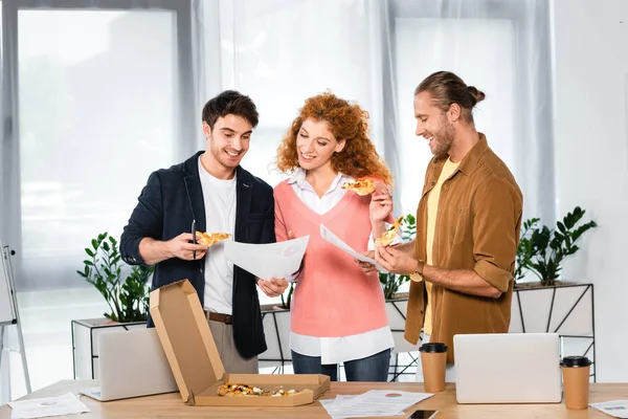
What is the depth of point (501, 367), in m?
3.73
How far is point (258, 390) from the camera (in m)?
4.03
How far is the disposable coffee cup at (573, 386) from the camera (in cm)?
362.7
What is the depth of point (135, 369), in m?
4.07
